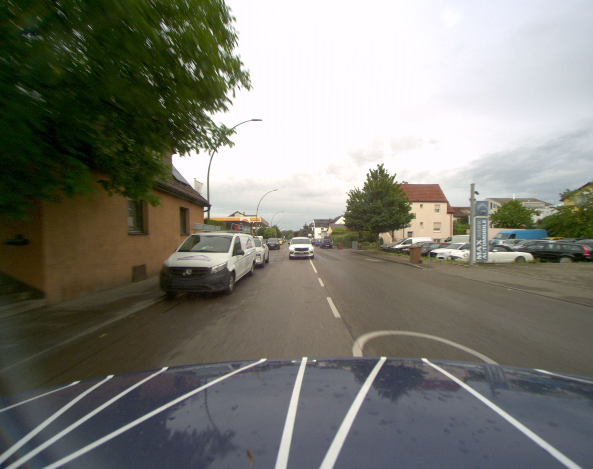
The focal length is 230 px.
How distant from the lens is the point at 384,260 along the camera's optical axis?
17206 millimetres

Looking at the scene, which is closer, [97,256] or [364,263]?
[97,256]

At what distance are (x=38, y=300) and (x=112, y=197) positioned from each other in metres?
3.38

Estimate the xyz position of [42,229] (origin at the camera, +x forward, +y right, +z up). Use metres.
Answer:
(5.50, -5.71, 0.11)

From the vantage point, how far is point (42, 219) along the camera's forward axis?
5489 millimetres

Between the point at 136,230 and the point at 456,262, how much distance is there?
1667 centimetres

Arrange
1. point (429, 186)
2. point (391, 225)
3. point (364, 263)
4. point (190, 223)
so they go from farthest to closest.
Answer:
point (429, 186) → point (391, 225) → point (364, 263) → point (190, 223)

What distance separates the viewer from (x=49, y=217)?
564cm

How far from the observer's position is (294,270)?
12207mm

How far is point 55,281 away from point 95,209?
2.15 meters

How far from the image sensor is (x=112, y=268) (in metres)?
7.48

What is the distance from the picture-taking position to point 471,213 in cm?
1221

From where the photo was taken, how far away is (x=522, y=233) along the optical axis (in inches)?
1032

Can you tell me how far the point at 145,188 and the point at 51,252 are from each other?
8.10 ft

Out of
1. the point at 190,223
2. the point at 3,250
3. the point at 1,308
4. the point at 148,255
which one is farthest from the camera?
the point at 190,223

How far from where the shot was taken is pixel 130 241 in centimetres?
834

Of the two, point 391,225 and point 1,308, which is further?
point 391,225

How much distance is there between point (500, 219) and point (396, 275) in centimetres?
4447

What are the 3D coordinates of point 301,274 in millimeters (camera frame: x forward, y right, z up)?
(10743, 283, -1876)

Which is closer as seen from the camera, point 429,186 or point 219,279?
point 219,279

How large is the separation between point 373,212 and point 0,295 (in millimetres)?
26872

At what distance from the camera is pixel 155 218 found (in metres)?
9.88

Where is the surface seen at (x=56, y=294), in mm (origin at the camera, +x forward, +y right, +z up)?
(5752, -5700, -1442)
